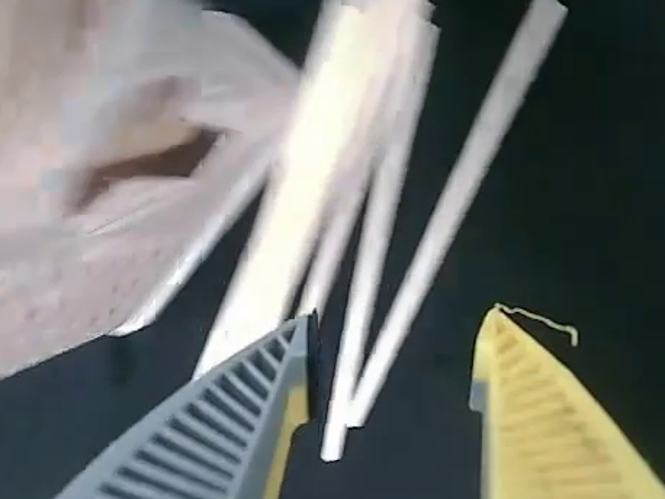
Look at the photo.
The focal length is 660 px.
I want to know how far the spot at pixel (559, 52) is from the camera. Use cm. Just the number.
26.2
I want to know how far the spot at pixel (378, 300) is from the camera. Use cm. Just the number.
28.6
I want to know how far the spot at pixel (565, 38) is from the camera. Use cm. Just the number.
26.1
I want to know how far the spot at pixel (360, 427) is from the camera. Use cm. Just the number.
29.1
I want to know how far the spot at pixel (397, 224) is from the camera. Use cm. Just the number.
28.2
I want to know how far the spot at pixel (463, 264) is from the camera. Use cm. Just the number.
27.7
